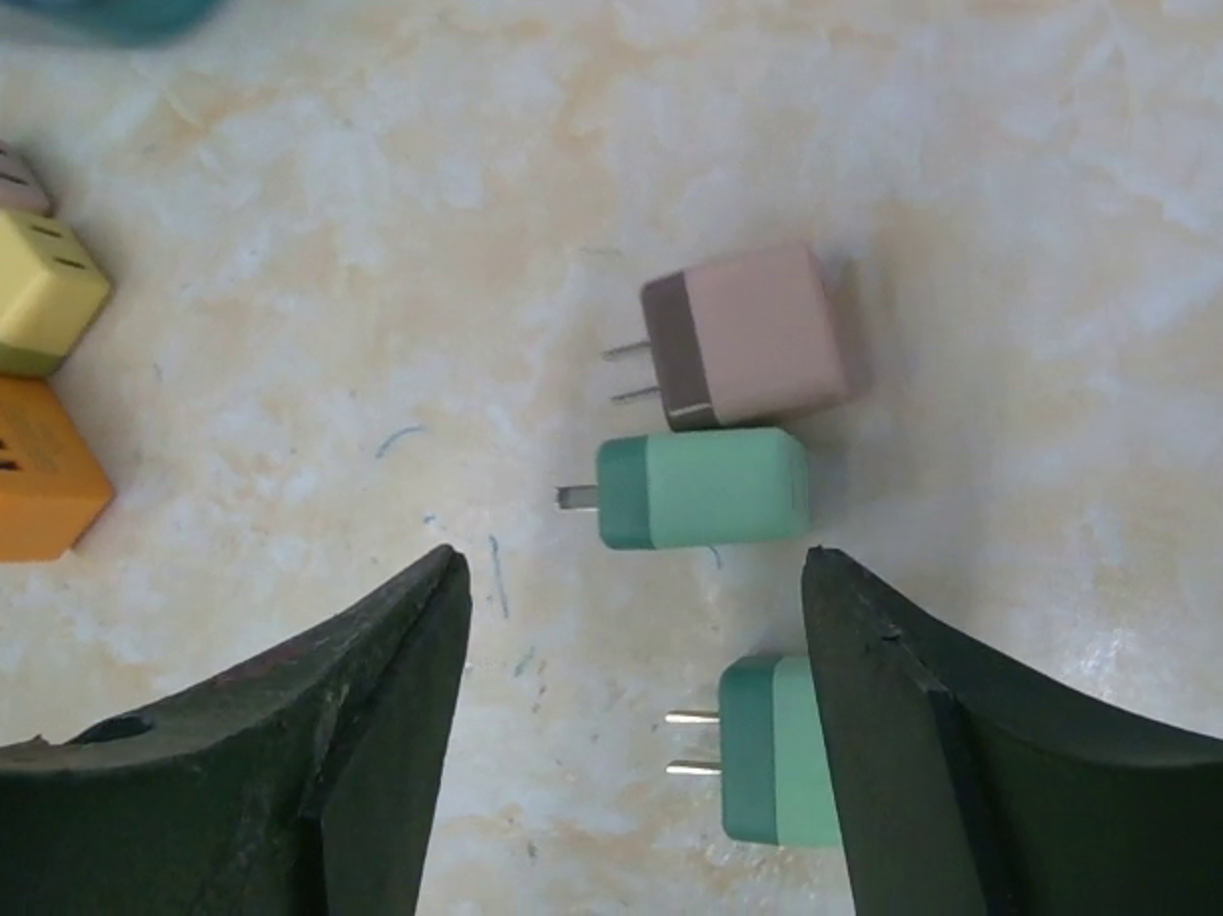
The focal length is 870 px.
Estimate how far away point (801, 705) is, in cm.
19.9
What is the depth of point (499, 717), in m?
0.252
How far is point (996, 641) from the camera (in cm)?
21.3
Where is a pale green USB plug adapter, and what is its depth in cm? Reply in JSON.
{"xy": [773, 767], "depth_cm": 19.8}
